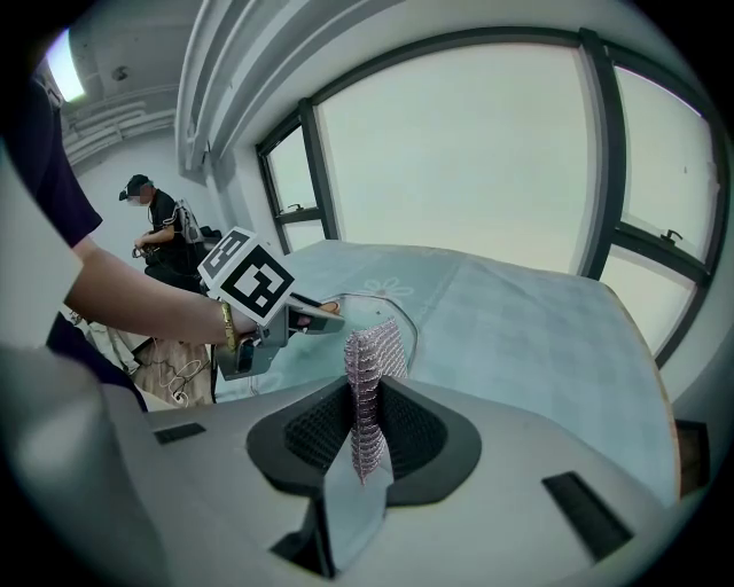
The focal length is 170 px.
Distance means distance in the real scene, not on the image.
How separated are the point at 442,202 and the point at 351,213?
2.288ft

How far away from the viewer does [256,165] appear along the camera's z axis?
59.77 inches

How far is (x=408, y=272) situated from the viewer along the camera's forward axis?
51.5cm

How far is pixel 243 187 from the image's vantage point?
1508 millimetres

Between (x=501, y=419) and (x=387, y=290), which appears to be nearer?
(x=501, y=419)

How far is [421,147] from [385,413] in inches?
43.69

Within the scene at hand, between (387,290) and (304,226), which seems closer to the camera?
(387,290)

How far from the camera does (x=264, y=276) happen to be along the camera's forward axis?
0.483ft

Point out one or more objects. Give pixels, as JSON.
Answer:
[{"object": "person", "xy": [156, 225]}, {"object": "silvery-pink mesh scrubber", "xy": [367, 396]}]

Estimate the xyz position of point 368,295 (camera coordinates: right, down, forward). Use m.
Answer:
(0.013, 0.010, 0.437)

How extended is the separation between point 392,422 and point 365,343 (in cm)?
4.8

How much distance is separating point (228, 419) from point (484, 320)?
0.382 meters

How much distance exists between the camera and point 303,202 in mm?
1537

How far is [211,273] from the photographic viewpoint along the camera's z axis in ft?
0.416

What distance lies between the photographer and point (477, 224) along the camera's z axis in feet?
2.545

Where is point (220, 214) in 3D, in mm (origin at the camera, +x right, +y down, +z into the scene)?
(-1965, -1051, 1862)

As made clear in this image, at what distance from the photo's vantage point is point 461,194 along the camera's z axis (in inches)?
29.65
